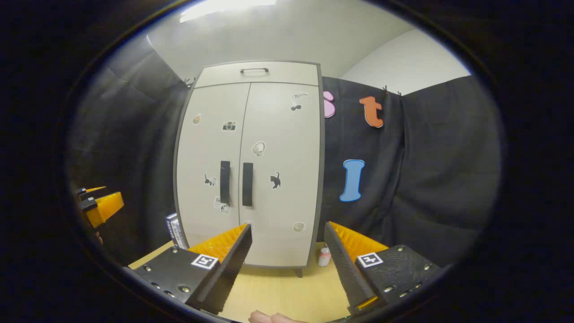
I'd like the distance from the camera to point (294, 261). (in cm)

47 centimeters

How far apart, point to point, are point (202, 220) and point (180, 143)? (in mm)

349 millimeters

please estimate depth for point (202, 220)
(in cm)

45 centimeters

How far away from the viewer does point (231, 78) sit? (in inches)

18 inches

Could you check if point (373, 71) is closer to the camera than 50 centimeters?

no

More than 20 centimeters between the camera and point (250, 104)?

yes

